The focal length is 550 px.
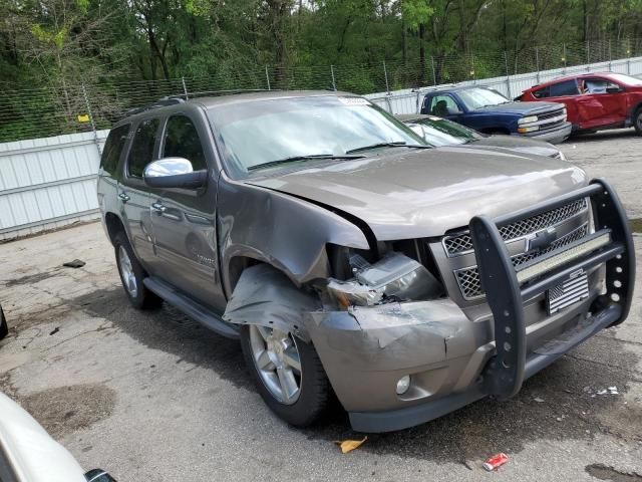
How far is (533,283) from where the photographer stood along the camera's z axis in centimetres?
254

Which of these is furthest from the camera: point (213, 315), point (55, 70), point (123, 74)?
point (123, 74)

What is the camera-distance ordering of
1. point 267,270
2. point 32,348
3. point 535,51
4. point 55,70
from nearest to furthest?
point 267,270
point 32,348
point 55,70
point 535,51

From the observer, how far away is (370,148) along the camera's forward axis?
3855 mm

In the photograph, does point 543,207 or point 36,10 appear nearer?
point 543,207

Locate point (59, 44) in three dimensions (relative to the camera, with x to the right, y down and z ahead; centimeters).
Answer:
(-799, -599, 1689)

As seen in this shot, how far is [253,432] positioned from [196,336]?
1.81m

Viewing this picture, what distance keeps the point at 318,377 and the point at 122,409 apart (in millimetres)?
1652

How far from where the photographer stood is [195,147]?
3.85 metres

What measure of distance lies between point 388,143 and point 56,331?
12.6 feet

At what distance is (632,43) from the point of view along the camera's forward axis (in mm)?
35875

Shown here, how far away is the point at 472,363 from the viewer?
246 centimetres

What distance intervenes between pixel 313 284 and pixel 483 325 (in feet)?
2.62

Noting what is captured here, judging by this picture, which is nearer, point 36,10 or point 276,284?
point 276,284

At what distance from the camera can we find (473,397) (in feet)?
8.59

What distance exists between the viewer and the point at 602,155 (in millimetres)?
11445

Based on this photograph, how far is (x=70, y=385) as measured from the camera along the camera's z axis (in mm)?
4195

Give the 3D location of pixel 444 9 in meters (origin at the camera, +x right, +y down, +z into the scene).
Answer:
(7.50, -14.01, 33.47)

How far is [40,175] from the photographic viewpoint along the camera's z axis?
1255 centimetres

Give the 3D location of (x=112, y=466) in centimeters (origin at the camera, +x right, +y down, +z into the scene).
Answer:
(-115, 124, 305)

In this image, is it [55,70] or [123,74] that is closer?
[55,70]

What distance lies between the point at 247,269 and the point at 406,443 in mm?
1273

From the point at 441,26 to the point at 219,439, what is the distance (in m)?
35.4
